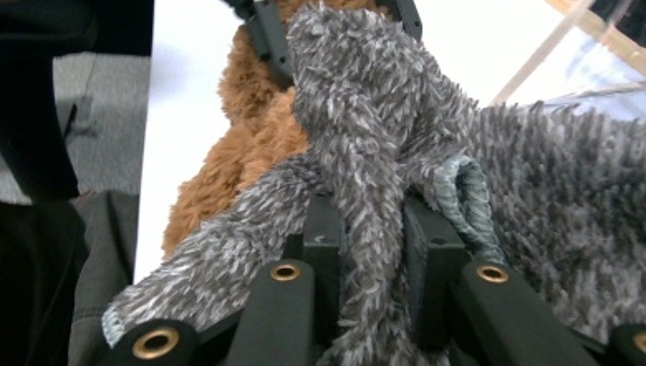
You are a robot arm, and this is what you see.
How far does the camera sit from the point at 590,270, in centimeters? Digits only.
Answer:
8.7
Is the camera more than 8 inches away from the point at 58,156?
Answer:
Yep
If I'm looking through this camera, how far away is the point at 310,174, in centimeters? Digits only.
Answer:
10.6
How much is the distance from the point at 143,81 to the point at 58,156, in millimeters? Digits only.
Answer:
1116
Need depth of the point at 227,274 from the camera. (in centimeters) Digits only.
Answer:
8.6
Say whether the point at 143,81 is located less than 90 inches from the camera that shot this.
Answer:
Yep
